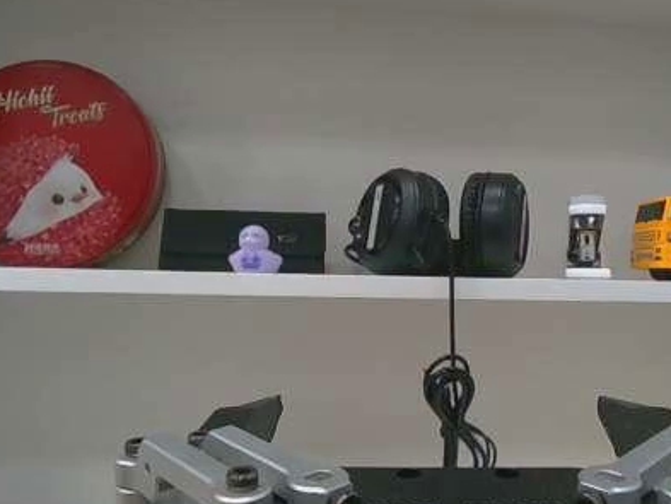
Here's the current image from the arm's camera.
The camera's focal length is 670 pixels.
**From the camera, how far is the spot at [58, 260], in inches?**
28

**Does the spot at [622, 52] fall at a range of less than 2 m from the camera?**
yes

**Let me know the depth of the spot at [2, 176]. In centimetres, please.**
71

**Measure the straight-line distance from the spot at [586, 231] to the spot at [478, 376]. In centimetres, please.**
24

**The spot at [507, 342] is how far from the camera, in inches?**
31

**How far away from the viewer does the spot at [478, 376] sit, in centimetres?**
78

